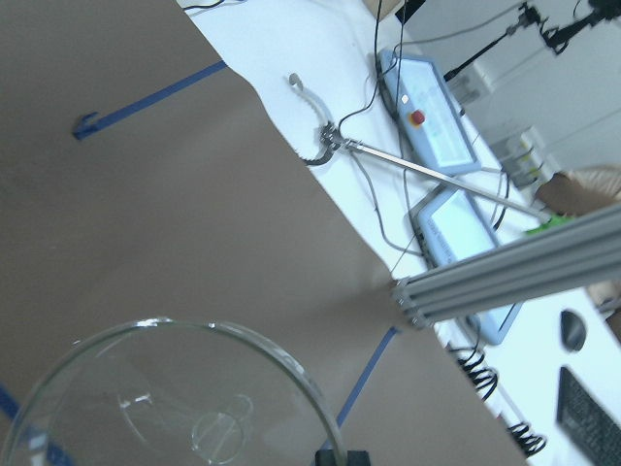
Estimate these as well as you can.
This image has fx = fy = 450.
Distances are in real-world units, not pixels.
Between the spot at column 244, row 356 and the spot at column 482, row 263, the distance is 37.0 cm.
Between the spot at column 66, row 116 and the spot at column 200, row 63, the distance is 19.5 cm.
Between the spot at column 353, row 120 and the spot at column 517, row 331, the distance is 52.0 cm.
The estimated depth of the spot at column 353, row 120 from the camera is 85.4 cm.
